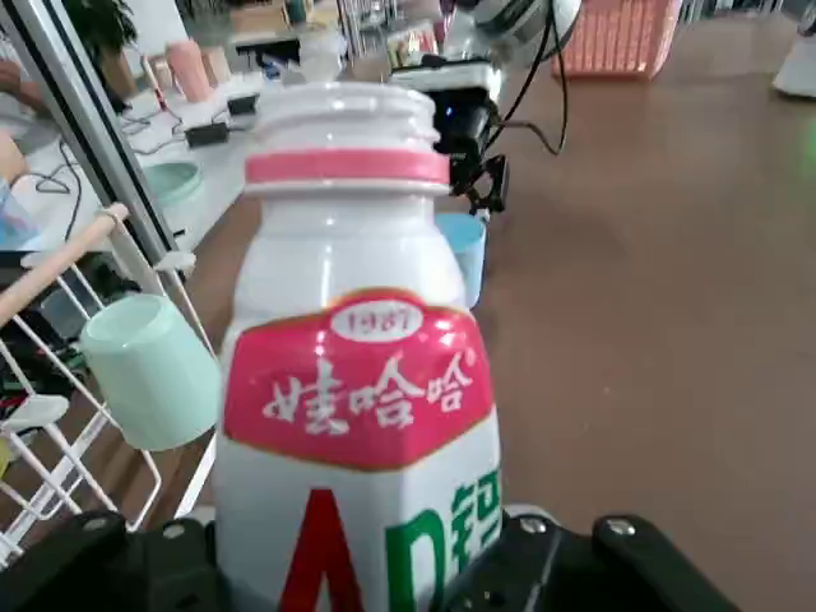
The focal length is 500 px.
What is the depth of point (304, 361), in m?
0.075
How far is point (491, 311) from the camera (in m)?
0.514
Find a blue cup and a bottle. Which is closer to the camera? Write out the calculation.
Blue cup: pixel (466, 235), depth: about 49.6 cm
Bottle: pixel (358, 494), depth: about 7.6 cm
Depths: 7.6 < 49.6
Answer: bottle
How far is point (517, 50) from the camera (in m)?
0.498
